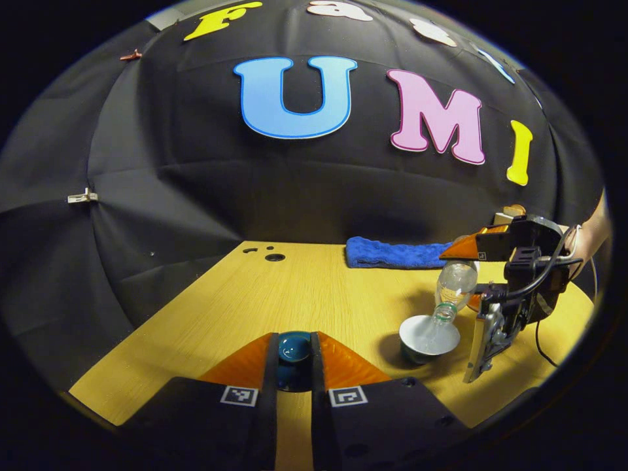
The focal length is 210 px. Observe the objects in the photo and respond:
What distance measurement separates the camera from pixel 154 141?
449 mm

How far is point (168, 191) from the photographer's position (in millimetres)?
531

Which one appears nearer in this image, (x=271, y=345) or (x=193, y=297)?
(x=271, y=345)

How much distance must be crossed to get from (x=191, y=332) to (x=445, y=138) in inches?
30.80

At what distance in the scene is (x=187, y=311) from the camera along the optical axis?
0.277 meters

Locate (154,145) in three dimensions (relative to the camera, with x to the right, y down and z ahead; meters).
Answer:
(-0.482, -0.331, 0.455)

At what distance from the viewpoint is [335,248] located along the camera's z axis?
2.089 feet

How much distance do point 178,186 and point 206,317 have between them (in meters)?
0.492

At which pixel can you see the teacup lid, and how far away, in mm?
[294, 347], 120 mm

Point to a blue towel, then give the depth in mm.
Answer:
(394,254), 547 mm

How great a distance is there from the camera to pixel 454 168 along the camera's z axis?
512 millimetres

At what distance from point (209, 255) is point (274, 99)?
1.944 ft

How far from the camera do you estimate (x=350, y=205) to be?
590 millimetres

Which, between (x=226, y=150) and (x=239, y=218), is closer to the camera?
(x=226, y=150)

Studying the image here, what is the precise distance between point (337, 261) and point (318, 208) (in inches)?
7.16

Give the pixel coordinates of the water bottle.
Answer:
(454,282)

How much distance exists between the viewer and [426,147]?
0.492 meters

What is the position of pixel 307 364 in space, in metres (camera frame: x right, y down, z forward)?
(-0.002, 0.091, 0.108)

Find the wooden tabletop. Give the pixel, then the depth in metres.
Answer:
(290,288), 0.391 metres

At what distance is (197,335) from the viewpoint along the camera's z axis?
8.90 inches

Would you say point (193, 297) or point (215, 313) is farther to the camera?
point (193, 297)
